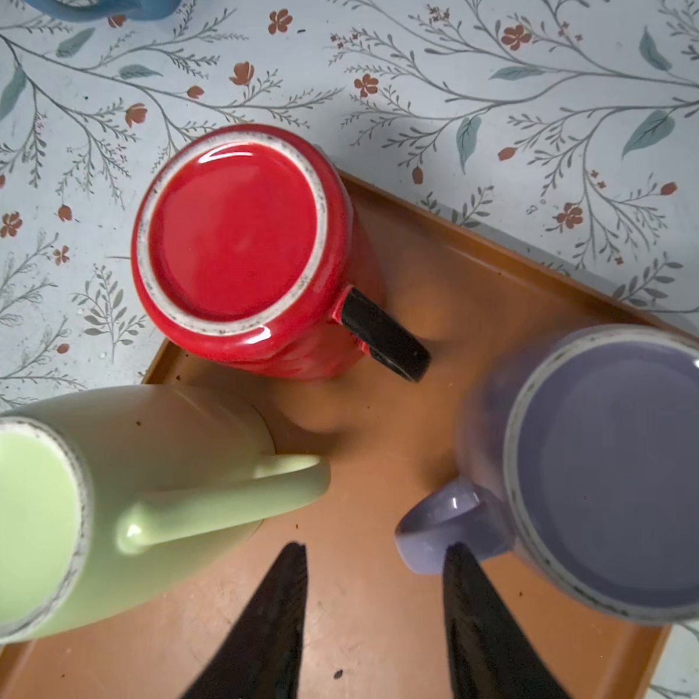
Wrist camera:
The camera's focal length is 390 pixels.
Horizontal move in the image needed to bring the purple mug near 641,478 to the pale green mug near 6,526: left.
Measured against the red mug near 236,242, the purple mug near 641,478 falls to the right in the image.
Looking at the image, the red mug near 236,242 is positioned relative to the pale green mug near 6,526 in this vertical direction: up.
